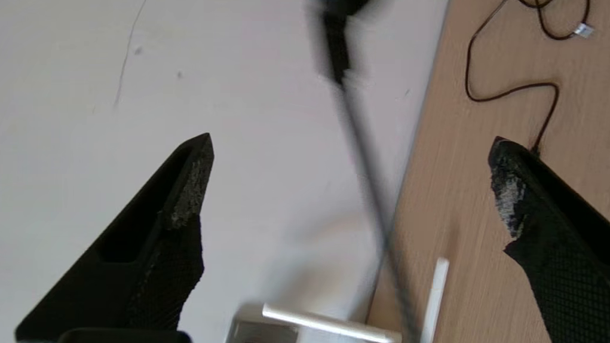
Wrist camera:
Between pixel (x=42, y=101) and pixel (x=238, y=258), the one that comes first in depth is pixel (x=42, y=101).
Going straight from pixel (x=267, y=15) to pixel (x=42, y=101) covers 0.264 m.
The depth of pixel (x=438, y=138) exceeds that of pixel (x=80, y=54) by 0.091 m.
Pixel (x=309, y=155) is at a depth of 0.499 m.
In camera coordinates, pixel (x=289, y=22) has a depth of 0.490 m.
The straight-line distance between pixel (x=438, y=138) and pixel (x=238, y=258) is 0.295 m.
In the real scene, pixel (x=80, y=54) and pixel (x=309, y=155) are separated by 0.275 m, point to point.
